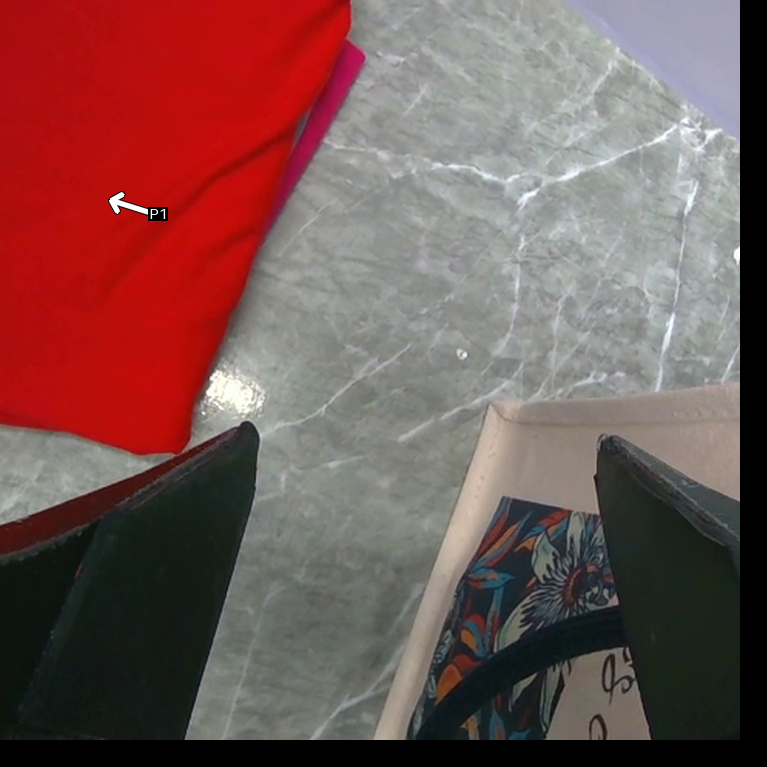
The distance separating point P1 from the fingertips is 0.210 m.
